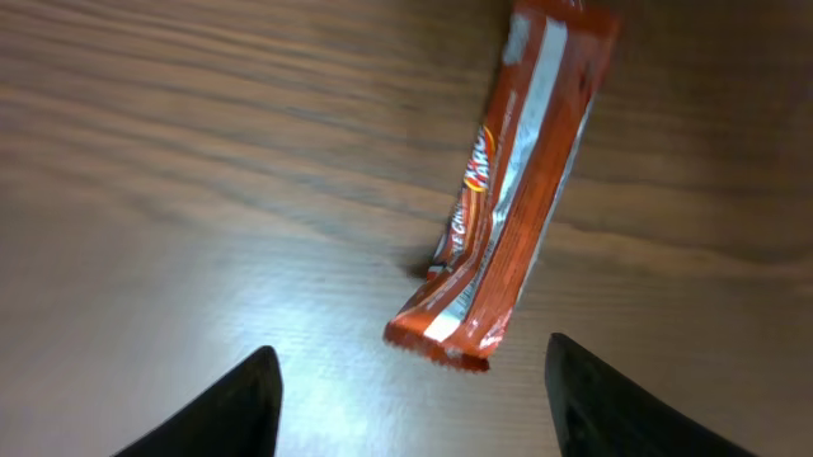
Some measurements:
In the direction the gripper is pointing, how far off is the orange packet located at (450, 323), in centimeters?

7.4 cm more.

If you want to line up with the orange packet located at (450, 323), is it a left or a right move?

Right, no doubt.

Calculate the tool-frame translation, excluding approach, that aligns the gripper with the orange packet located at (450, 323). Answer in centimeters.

Shift 2.0 cm right and 4.2 cm down.

